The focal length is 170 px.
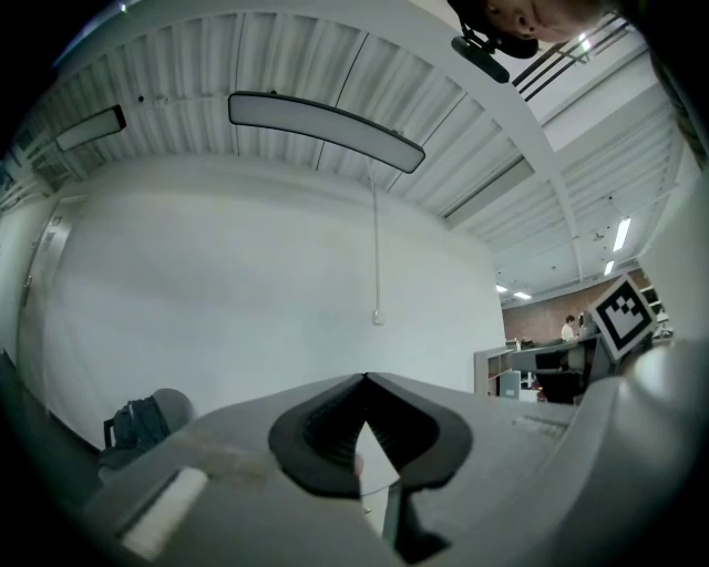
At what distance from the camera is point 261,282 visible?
865mm

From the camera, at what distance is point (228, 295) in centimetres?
77.7

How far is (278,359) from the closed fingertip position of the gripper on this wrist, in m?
0.878

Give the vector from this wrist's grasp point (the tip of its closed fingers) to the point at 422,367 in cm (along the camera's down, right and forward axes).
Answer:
(53.8, 46.1, 101.4)

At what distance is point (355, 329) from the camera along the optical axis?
1008mm

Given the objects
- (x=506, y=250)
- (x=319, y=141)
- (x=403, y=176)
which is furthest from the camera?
(x=506, y=250)

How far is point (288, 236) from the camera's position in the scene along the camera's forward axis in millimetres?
996

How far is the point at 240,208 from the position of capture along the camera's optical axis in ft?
2.987

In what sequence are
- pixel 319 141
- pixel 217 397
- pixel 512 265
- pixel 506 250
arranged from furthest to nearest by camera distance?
pixel 512 265
pixel 506 250
pixel 319 141
pixel 217 397

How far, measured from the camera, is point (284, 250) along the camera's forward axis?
3.156 feet

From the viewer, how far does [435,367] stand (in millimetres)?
1172

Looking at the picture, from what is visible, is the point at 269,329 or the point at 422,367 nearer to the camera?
the point at 269,329

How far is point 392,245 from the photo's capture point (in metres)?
1.312

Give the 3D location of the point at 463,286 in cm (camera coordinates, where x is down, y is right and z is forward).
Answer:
(-0.9, 107.7, 156.4)

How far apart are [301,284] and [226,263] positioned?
18.17 inches

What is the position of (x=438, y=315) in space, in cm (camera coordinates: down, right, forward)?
(23.4, 66.1, 131.4)

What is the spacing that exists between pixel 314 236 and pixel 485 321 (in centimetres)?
193.7

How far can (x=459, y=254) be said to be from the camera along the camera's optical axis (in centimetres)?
168.8

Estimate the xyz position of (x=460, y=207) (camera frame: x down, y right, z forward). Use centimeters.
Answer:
(-86.5, 109.9, 155.8)

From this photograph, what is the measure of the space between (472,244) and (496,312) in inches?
36.83

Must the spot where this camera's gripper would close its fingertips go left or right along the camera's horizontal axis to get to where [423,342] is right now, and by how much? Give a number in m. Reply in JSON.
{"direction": "right", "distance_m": 0.479}

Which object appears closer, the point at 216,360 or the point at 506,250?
the point at 216,360

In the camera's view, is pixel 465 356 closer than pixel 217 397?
No

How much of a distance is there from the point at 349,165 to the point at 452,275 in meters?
1.387

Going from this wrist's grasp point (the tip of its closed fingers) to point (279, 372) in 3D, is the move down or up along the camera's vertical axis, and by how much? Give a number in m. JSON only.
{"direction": "down", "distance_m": 0.400}

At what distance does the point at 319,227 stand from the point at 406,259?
2.352 feet

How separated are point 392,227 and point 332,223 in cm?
52.7
